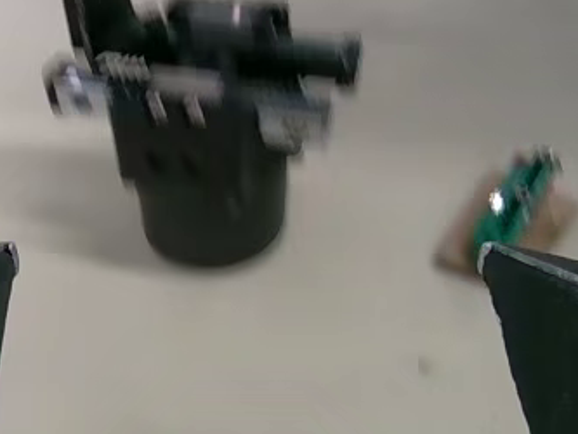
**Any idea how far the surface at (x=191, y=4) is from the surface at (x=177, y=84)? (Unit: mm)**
35

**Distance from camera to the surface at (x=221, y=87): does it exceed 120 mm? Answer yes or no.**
yes

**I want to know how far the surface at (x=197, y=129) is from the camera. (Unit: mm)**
176

